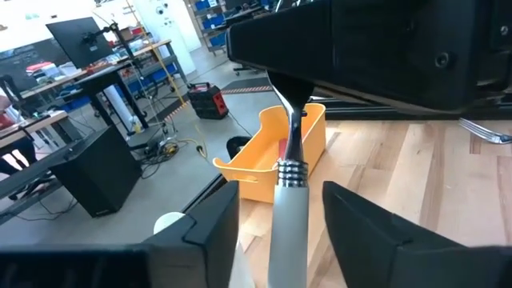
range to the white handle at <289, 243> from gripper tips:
0.021m
